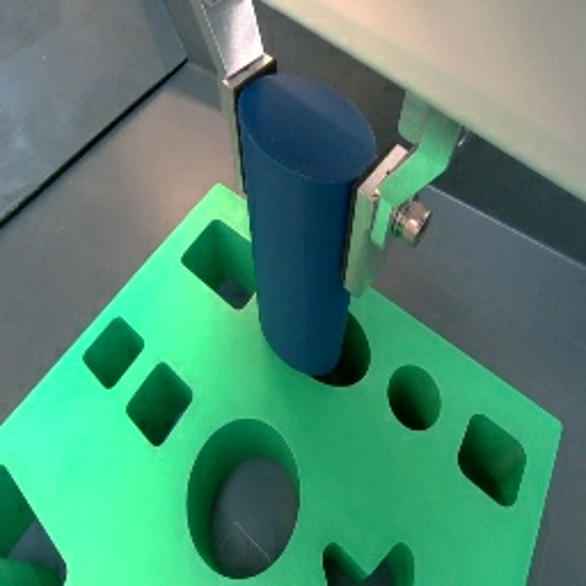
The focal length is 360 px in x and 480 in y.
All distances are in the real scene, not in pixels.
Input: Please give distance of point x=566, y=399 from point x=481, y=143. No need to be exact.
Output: The estimated distance from point x=481, y=143 to point x=566, y=399 is 15 centimeters.
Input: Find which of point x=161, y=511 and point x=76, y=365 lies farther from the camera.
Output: Between point x=161, y=511 and point x=76, y=365, the greater distance from the camera belongs to point x=76, y=365.
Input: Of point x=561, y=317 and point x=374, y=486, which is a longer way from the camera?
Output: Between point x=561, y=317 and point x=374, y=486, the one lying at greater depth is point x=561, y=317.
